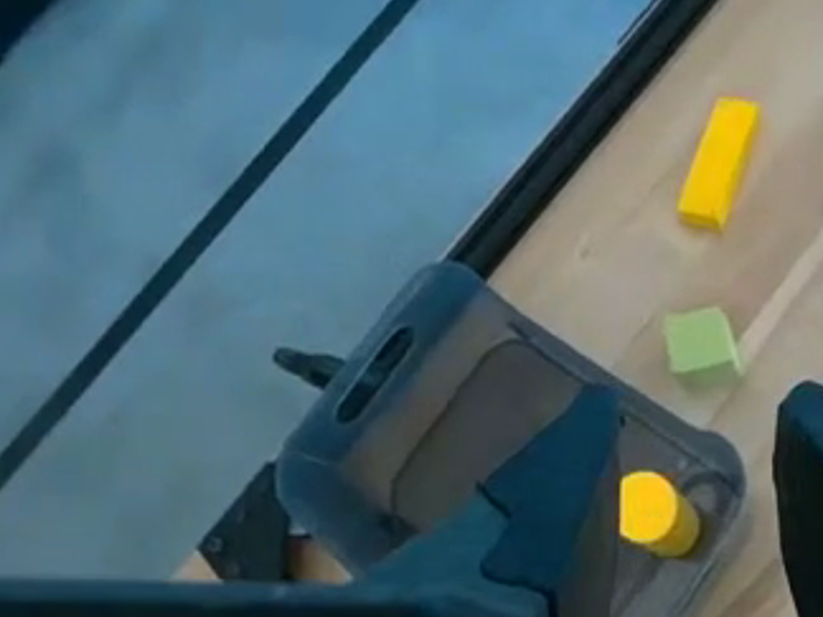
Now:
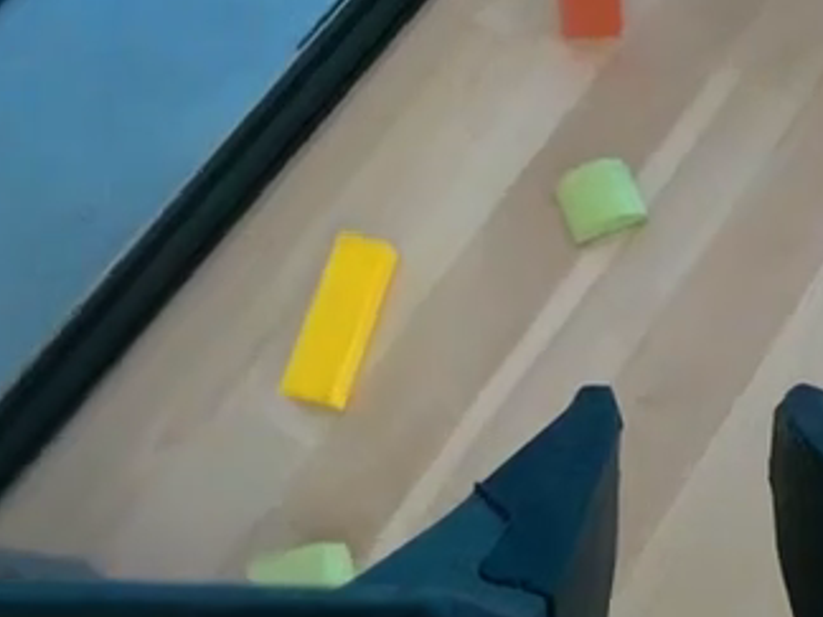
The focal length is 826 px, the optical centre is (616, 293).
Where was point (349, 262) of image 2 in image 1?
[725, 119]
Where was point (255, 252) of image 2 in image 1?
[648, 122]
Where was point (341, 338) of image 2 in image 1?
[721, 173]
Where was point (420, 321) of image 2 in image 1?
[781, 163]
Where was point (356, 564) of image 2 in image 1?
[737, 339]
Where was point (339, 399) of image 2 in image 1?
[720, 221]
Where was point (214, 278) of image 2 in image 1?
[618, 141]
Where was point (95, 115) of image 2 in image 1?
[439, 132]
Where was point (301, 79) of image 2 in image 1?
out of view
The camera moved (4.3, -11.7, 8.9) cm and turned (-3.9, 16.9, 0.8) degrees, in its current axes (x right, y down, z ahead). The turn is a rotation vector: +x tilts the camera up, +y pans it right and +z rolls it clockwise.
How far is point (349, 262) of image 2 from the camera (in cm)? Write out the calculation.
In image 1: (725, 119)
Lens distortion: small
Corrected for the turn = (725, 119) rotated by (3.9, -16.9, -0.8) degrees = (476, 58)
Disparity in y = 58 − 262 = -204 px
Pixels from centre = 58 − 293 = -235 px
Depth = (focal length × move down − pixels from centre × move ahead) / disparity = (826 × (-11.7) − (-235) × 8.9) / (-204) = (-9664.2 − (-2091.5)) / (-204) = -7572.7 / (-204) = 37.1 cm
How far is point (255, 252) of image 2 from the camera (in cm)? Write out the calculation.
In image 1: (648, 122)
Lens distortion: small
Corrected for the turn = (648, 122) rotated by (3.9, -16.9, -0.8) degrees = (395, 56)
Disparity in y = 56 − 252 = -196 px
Pixels from centre = 56 − 293 = -237 px
Depth = (focal length × move down − pixels from centre × move ahead) / disparity = (826 × (-11.7) − (-237) × 8.9) / (-196) = (-9664.2 − (-2109.3)) / (-196) = -7554.9 / (-196) = 38.5 cm
